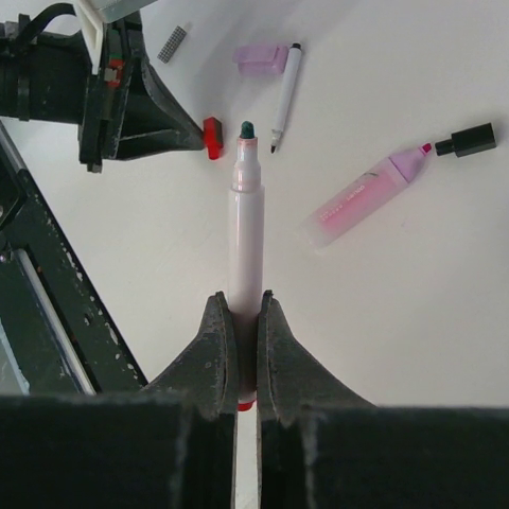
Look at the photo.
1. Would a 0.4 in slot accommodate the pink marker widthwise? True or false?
false
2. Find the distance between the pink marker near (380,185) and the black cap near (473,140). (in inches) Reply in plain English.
They're about 2.4 in apart.
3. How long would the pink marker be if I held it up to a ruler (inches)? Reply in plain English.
It measures roughly 3.9 in.
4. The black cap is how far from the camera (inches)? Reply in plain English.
10.8 in or so.
